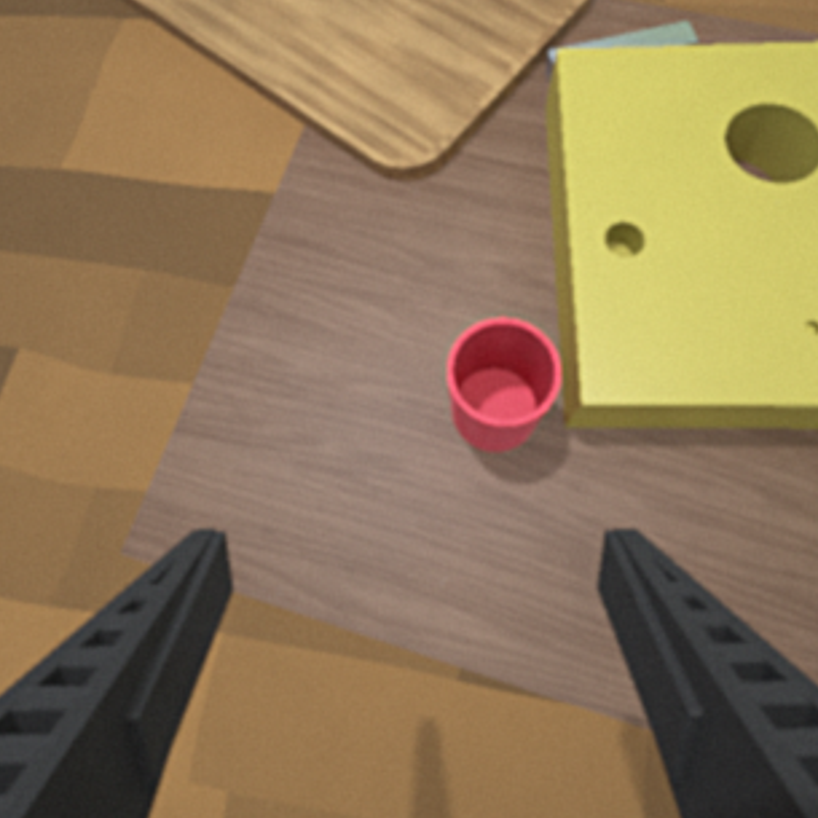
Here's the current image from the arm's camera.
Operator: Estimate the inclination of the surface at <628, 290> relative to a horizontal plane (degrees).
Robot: 0 deg
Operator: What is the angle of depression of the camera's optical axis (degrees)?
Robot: 75 deg
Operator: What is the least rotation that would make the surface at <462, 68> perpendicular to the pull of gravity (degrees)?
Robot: 0 deg
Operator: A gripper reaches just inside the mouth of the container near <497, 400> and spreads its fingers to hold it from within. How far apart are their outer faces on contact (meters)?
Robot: 0.041 meters
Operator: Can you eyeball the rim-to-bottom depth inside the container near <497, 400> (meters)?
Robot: 0.059 meters
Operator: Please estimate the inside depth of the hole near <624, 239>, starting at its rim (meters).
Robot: 0.020 meters
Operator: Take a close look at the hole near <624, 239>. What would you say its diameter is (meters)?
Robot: 0.019 meters
